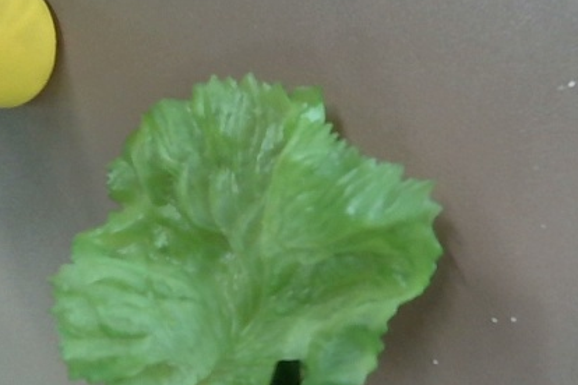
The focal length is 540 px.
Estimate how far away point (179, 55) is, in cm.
17.7
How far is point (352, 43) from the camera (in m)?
0.156
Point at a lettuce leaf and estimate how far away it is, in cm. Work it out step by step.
Pixel: (260, 244)
Opposite edges: (58, 271), (439, 254)
Span in pixels = sqrt((439 - 58)^2 + (271 - 254)^2) = 381 px
True span ≈ 11.4 cm
Depth = focal length * true span / span in pixels = 540 * 11.4 / 381 = 16.2 cm
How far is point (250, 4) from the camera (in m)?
0.166
